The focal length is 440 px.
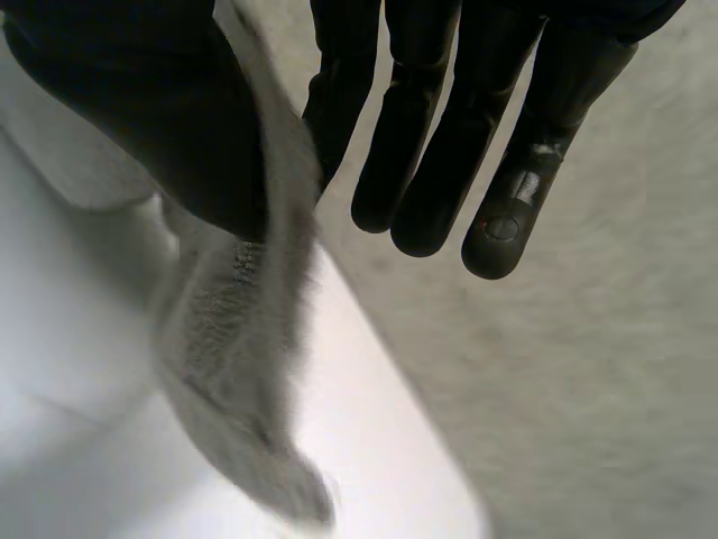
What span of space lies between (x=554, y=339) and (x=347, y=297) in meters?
0.323

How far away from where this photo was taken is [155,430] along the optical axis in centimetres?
33.8

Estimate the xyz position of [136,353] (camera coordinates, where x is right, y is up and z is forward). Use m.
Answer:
(-0.179, -0.072, 0.361)

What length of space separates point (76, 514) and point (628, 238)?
655mm

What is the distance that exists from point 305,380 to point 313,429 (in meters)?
0.061

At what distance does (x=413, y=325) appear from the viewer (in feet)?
2.373

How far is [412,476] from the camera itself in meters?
0.586

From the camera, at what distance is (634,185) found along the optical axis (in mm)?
582

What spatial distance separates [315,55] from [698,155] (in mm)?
580

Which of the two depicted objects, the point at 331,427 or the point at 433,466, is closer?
the point at 331,427

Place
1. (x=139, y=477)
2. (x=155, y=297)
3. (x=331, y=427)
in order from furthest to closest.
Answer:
(x=331, y=427) → (x=155, y=297) → (x=139, y=477)

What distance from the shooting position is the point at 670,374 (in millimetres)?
583

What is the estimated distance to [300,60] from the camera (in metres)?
0.764

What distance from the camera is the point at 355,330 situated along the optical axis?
69.2 cm

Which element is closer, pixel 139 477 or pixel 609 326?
pixel 139 477

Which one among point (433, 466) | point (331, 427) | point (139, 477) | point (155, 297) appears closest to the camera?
point (139, 477)

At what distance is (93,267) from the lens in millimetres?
375

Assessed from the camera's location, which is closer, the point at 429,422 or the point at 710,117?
the point at 710,117

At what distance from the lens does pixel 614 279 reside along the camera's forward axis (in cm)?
60.0

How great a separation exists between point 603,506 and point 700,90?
577mm

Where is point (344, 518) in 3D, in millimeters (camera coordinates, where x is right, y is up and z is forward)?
(-10, -253, 440)

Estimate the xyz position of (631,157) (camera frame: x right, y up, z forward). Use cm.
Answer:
(36.6, 14.3, 58.1)

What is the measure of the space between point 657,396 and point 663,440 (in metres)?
0.061
